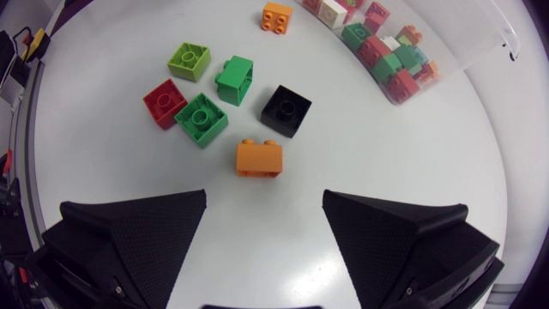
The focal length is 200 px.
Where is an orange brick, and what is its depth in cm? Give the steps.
Position in the image: (258, 159)
Edges: (235, 158), (281, 158)
Size in the image = 281 − 235 = 46 px
Physical size ≈ 3.1 cm
Depth = focal length × physical size ÷ size in the image = 200 × 3.1 ÷ 46 = 13.5 cm
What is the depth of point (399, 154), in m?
0.180
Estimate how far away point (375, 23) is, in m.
0.153
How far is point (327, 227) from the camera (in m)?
0.151
